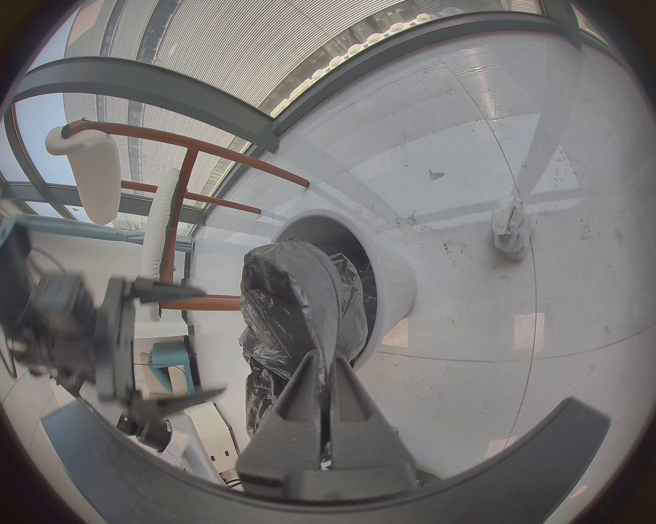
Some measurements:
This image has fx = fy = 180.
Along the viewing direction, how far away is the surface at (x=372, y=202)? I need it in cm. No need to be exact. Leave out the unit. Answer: 42
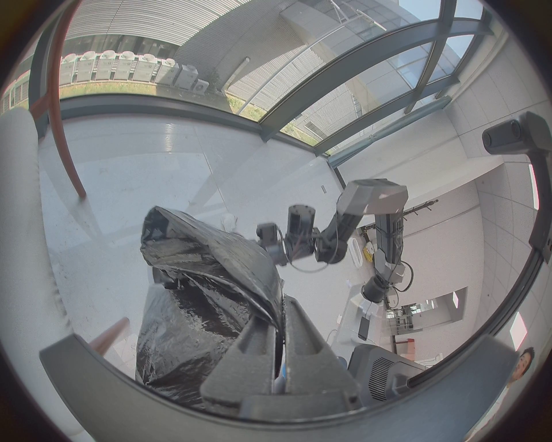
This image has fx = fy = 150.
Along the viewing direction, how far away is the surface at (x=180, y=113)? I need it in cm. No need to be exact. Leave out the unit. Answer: 58
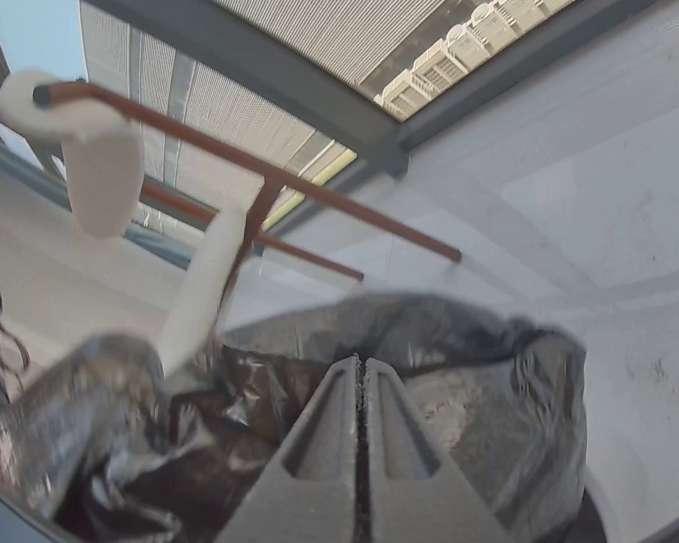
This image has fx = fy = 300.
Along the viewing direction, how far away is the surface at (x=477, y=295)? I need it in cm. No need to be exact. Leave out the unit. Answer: 47
